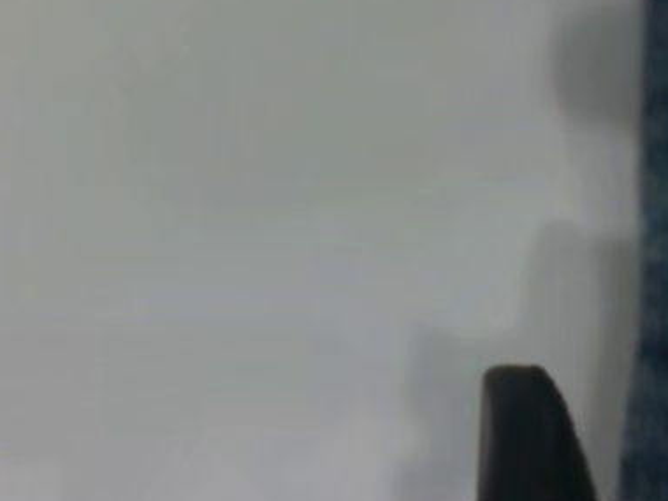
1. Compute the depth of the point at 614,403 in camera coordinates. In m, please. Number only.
0.214
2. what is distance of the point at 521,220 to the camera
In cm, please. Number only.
21.7
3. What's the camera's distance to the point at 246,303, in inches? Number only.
9.2
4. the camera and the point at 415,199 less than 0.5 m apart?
yes
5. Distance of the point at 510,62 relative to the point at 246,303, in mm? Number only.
75
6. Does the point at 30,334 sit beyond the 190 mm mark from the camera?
yes
